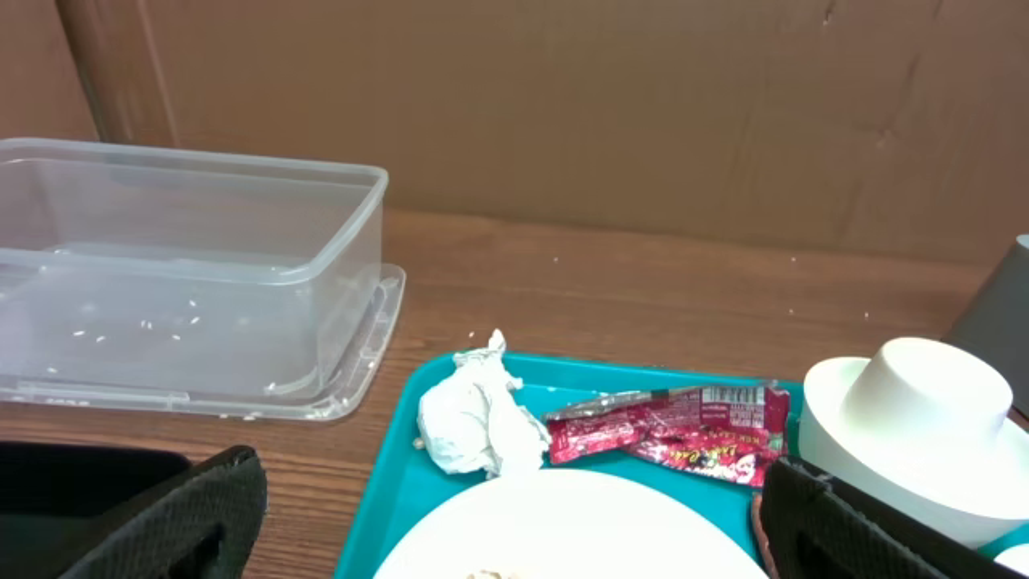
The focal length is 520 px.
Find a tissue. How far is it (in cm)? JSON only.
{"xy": [484, 435], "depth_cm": 28.6}
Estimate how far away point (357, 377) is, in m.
0.352
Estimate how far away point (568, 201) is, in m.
0.596
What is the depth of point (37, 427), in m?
0.302
